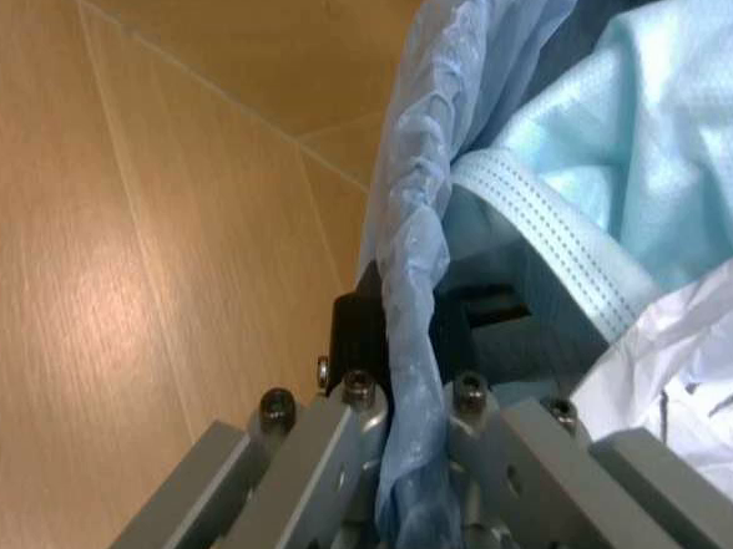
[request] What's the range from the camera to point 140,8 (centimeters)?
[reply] around 35.6 cm
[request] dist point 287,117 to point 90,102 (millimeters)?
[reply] around 160 mm
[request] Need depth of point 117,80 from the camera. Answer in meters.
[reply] around 0.338 m
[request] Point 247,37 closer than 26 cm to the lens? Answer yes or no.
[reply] no
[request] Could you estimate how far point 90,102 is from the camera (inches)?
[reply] around 12.9 in
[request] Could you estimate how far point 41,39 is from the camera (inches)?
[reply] around 12.7 in
